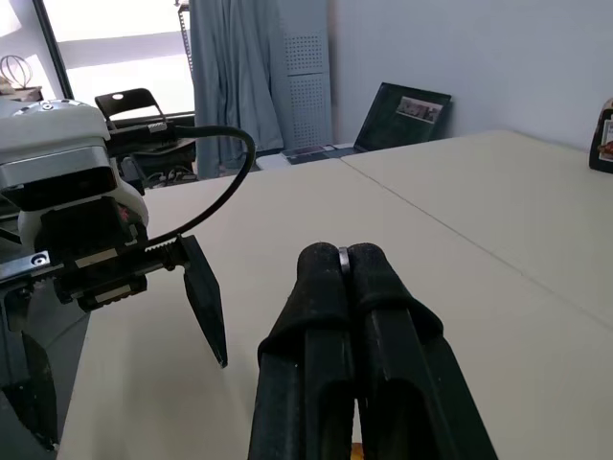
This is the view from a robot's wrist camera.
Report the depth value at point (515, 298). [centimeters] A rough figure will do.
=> ~32 centimeters
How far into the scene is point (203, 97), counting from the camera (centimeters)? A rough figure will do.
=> ~122 centimeters
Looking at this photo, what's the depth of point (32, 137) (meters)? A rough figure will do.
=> ~0.15 meters
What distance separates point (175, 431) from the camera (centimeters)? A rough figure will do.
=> ~23 centimeters
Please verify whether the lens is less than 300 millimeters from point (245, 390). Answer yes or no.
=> yes
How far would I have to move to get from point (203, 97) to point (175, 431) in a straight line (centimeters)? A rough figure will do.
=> ~116 centimeters
